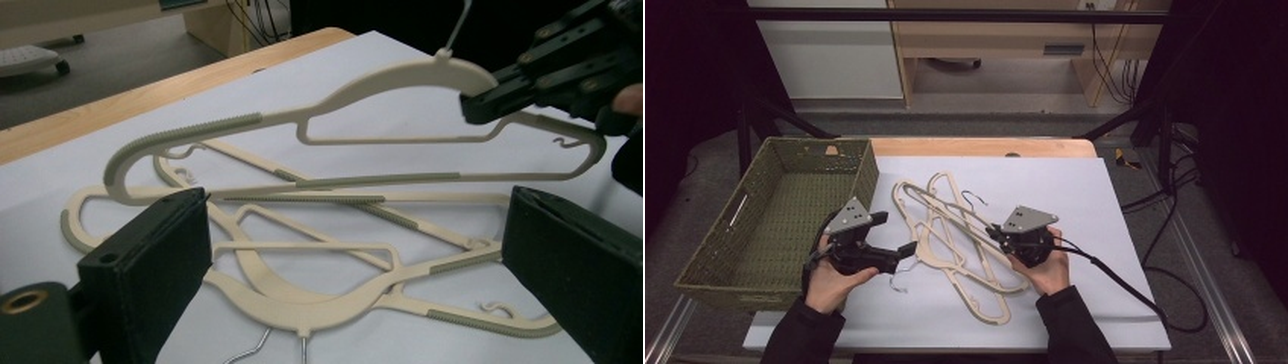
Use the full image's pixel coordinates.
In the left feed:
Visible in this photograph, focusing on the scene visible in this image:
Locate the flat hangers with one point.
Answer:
(319, 296)

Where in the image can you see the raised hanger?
(380, 84)

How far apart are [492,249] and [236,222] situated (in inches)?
8.74

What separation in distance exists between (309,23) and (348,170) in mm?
1315

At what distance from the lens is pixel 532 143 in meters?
0.409

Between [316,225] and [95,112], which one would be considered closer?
[316,225]

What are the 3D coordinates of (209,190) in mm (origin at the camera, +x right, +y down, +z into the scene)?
(-103, 9, 307)

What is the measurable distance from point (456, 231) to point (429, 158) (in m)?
0.101

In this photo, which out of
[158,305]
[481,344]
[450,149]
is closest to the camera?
[158,305]

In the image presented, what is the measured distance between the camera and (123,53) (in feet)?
5.532

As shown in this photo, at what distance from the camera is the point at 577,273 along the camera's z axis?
70mm

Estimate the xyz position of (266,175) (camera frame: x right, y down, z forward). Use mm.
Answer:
(-55, -6, 333)

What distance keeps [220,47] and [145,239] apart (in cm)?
192.2

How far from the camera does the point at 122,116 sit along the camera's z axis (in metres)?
0.413

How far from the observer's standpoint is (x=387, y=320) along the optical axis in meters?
0.238

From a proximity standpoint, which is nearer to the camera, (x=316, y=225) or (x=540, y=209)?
(x=540, y=209)

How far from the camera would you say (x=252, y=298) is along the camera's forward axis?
23.8 centimetres

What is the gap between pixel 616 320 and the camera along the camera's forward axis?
0.200 feet

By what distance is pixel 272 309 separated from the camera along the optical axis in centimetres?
23.4
